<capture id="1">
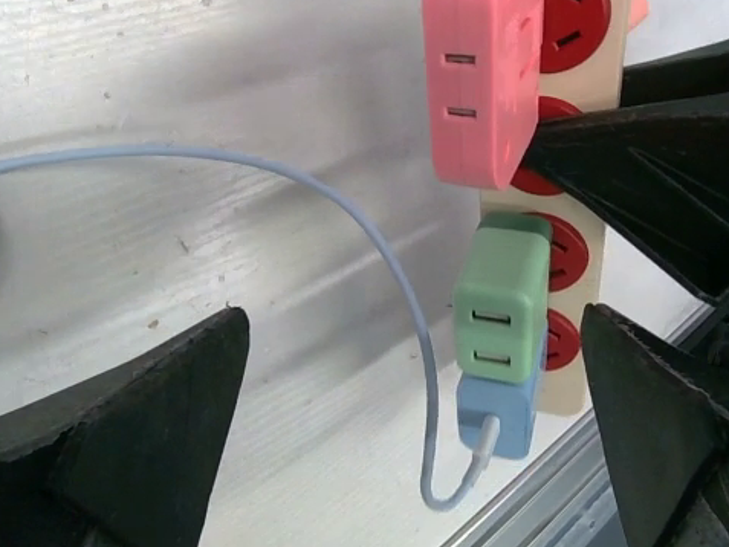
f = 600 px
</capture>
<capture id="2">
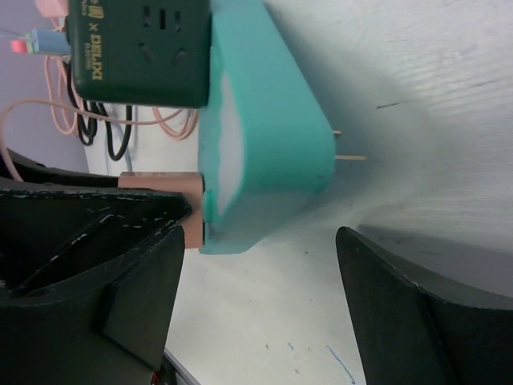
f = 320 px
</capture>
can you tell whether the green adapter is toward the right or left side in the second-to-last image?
Right
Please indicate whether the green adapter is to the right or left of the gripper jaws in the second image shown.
Left
